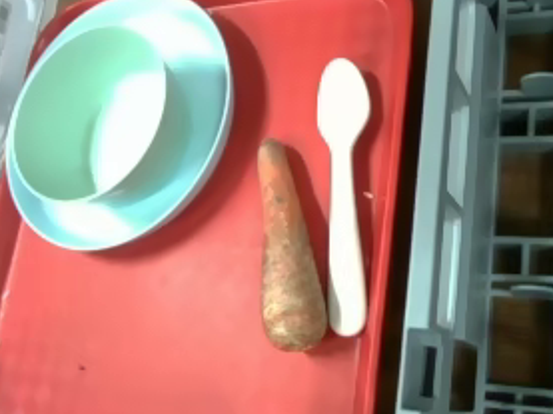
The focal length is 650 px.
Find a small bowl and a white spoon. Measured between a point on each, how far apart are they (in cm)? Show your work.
Small bowl: pixel (94, 97), depth ~ 44.7 cm
White spoon: pixel (342, 89), depth ~ 38.2 cm
Offset across the image ~ 17.2 cm
Depth offset = 44.7 - 38.2 = 6.5 cm
Total distance = sqrt(offset across the image**2 + depth offset**2) = sqrt(17.2**2 + 6.5**2) = 18.4 cm
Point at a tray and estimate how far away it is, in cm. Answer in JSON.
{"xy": [116, 351], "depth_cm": 40.5}
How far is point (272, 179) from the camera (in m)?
0.373
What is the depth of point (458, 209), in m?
0.267
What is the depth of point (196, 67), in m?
0.423
